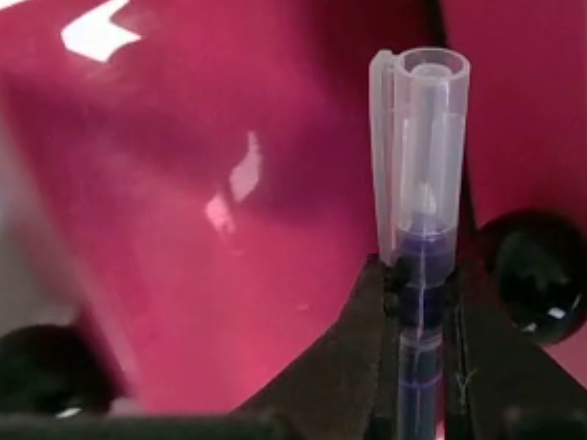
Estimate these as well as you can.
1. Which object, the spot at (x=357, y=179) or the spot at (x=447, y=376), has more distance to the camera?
The spot at (x=357, y=179).
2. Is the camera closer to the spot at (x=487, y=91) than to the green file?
I don't see a green file.
